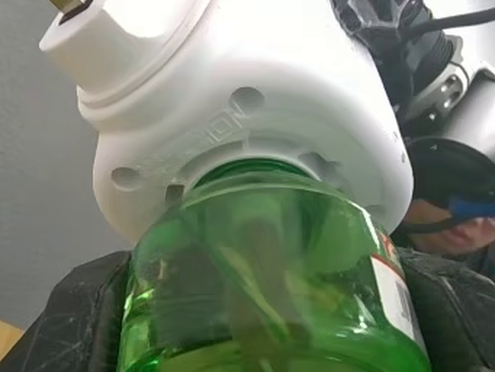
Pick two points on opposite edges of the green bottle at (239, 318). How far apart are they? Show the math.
Real span ≈ 3.6 cm
Endpoints: (124, 318), (414, 318)
Apparent span = 414 - 124 = 290 px
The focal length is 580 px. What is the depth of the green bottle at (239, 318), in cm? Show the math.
Distance = focal length * real span / apparent span = 580 * 3.6 / 290 = 7.2 cm
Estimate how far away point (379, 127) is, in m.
0.098
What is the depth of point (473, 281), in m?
0.077
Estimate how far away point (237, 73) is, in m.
0.090
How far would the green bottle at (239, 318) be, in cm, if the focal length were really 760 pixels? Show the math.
Distance = focal length * real span / apparent span = 760 * 3.6 / 290 = 9.4 cm
